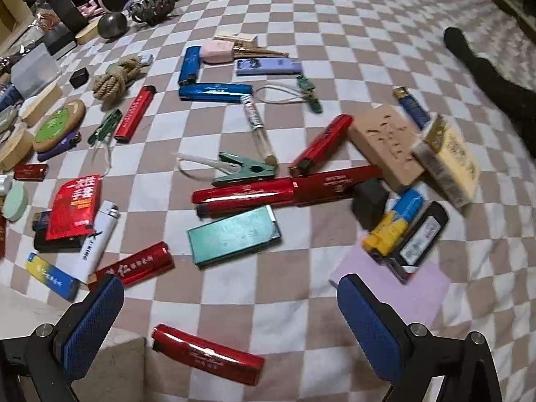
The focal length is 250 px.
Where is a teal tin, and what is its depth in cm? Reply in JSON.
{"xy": [234, 234], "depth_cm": 18.5}
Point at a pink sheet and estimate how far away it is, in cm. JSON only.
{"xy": [399, 290], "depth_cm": 15.2}
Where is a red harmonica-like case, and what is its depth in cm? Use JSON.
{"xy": [207, 354], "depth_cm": 15.2}
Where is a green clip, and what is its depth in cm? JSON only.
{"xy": [244, 169], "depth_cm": 20.6}
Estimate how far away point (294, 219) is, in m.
0.192
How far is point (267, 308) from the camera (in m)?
0.168
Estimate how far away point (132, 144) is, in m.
0.248
